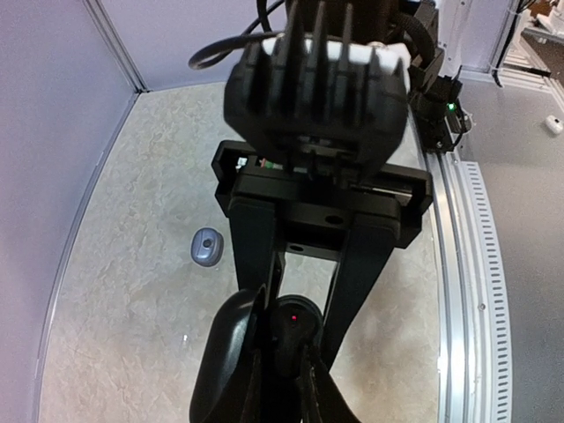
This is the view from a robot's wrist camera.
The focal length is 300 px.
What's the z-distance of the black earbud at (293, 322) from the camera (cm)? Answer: 10.7 centimeters
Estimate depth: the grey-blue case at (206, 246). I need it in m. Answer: 0.477 meters
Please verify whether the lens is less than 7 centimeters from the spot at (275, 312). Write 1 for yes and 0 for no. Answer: 0
